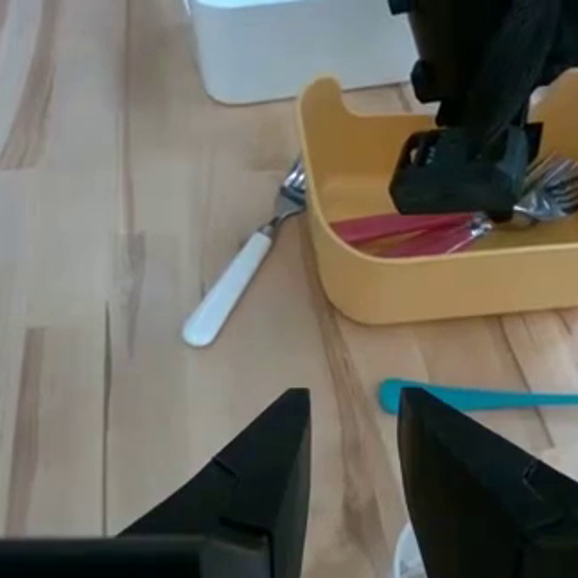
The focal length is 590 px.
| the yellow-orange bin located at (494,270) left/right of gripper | Right. |
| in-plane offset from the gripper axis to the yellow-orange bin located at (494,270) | Right 8.0 cm, down 2.3 cm. |
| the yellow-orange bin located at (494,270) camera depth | 29.2 cm. |
